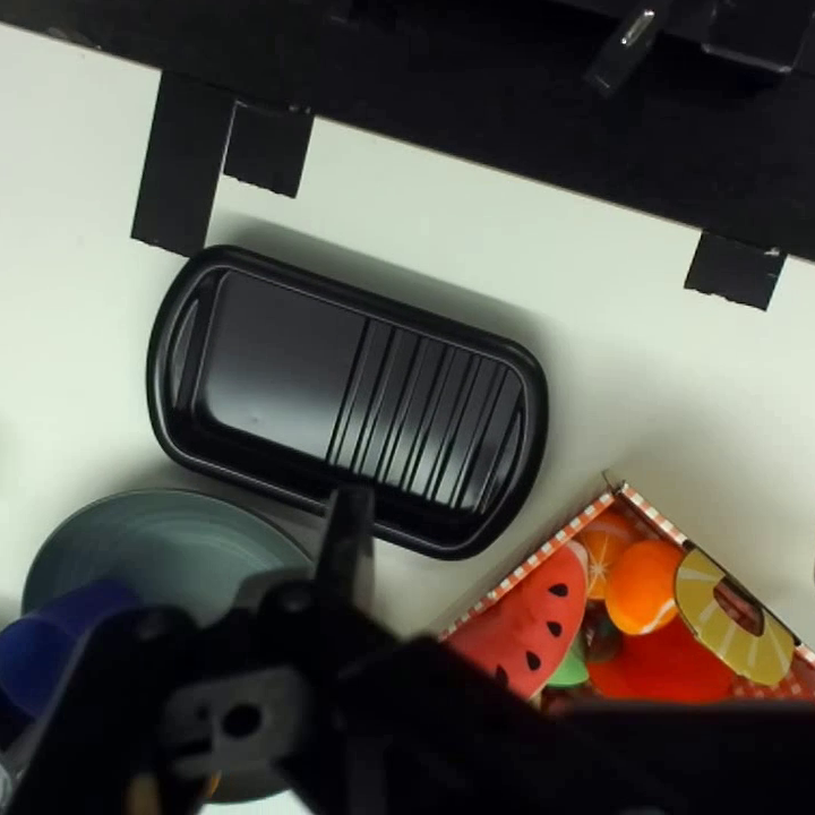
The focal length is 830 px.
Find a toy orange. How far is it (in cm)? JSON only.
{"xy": [642, 575], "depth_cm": 45.2}
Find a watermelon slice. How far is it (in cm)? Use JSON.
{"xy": [516, 641], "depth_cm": 44.2}
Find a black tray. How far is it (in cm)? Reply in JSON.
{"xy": [325, 388], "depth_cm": 55.4}
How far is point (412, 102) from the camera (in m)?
1.21
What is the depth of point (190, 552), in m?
0.60
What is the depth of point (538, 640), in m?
0.45
